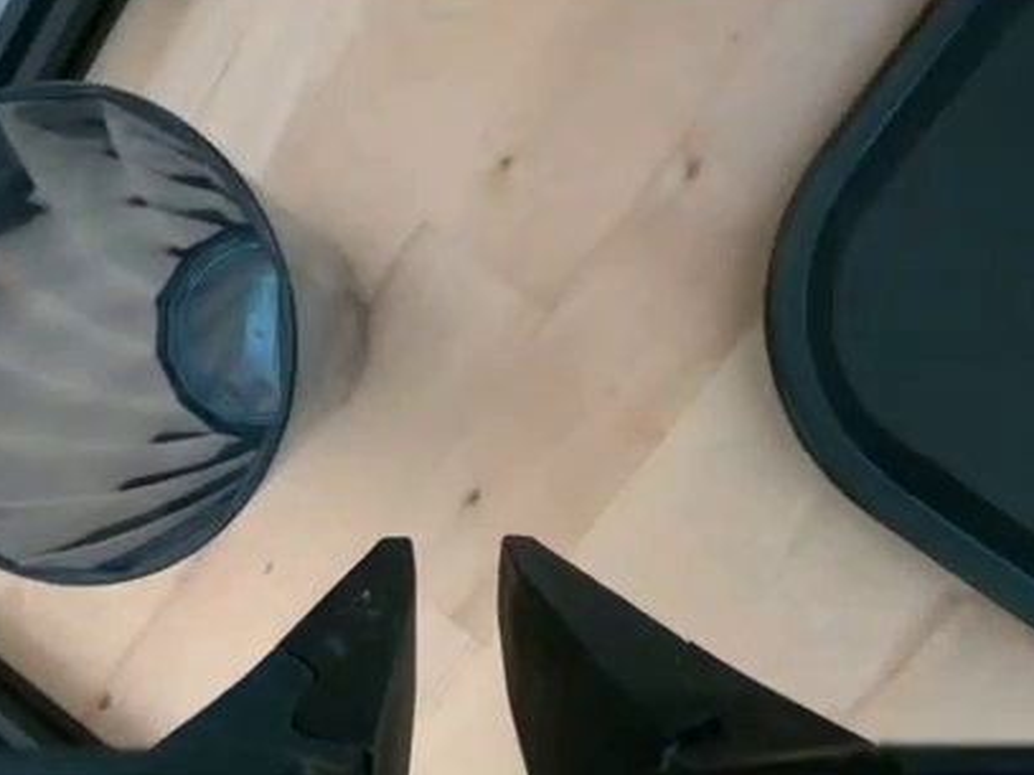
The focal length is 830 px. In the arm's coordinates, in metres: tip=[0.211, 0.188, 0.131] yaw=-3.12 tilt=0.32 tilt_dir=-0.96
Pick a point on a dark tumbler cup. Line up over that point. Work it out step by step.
Dark tumbler cup: pixel (156, 362)
Spot straight below the gripper: (519, 455)
Offset right in the image ≈ -0.114 m
Offset up in the image ≈ 0.028 m
Image right, in the arm's axes = (cos(yaw), sin(yaw)) = (cos(-3.12), sin(-3.12)) = (-1.000, -0.022)
Image up, in the arm's axes = (-sin(yaw), cos(yaw)) = (0.022, -1.000)
Move = offset right × image right + offset up × image up = -0.114 × (-1.000, -0.022) + 0.028 × (0.022, -1.000) = (0.115, -0.025) m
Target = tip + move = (0.211, 0.188) + (0.115, -0.025) = (0.326, 0.163) m
Length of the move = √(0.115² + (-0.025)²) = 0.118 m
Lined up already (within 0.02 m)? 0.118 ≥ 0.02, so no
